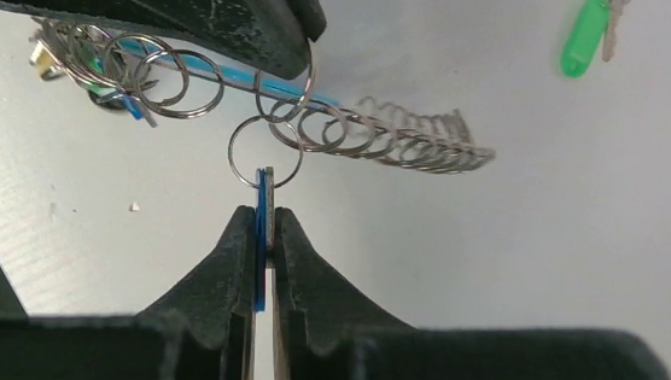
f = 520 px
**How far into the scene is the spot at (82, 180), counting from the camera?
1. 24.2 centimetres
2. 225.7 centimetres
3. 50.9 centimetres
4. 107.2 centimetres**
1

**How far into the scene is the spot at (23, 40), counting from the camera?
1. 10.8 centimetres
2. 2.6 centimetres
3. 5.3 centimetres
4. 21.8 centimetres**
4

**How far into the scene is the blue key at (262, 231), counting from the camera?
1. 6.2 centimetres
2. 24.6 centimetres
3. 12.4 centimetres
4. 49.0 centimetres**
3

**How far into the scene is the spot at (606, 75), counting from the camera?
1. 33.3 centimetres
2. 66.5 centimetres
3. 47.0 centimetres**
1

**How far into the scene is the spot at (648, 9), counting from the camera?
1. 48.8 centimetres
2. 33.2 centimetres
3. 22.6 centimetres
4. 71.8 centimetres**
2

